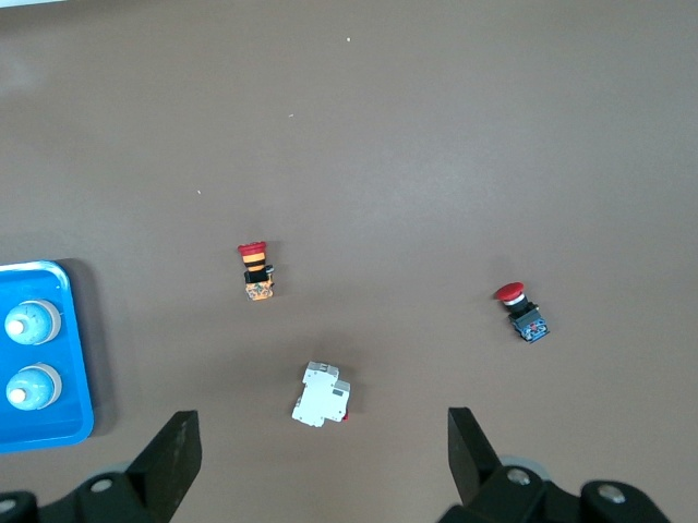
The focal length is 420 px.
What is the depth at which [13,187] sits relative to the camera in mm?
597

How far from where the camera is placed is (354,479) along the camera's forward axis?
2.024 feet

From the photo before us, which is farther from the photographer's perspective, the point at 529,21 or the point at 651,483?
the point at 651,483

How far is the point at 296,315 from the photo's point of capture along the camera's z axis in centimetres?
60.0

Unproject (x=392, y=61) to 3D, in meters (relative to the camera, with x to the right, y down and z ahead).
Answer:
(0.055, -0.274, 0.569)

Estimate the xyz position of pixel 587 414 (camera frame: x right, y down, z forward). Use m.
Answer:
(0.338, 0.217, 0.599)

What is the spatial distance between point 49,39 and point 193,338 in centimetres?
46.1

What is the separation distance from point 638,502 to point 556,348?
554 mm

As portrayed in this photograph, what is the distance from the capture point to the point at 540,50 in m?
0.56

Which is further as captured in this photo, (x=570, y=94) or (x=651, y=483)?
(x=651, y=483)

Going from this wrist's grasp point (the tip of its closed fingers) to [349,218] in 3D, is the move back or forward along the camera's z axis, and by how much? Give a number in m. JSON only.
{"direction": "forward", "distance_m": 0.424}

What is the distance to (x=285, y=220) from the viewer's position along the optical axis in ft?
1.94

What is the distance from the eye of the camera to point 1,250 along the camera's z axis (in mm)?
605

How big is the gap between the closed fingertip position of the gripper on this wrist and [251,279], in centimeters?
42.6

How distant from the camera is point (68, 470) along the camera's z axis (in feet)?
2.06

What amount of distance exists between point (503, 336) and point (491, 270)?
95 millimetres

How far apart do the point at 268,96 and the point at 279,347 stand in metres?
0.35

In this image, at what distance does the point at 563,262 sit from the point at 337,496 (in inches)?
18.48

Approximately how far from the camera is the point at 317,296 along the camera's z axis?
1.960 feet

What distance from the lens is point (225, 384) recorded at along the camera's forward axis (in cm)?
61.1

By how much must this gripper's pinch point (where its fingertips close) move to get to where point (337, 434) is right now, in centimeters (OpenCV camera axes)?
(-0.9, 18.9, 44.9)

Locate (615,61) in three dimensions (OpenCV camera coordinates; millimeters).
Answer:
(354, -271, 560)

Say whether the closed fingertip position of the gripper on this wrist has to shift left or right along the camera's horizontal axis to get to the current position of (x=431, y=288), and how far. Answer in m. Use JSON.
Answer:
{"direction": "right", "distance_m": 0.123}

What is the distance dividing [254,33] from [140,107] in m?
0.19
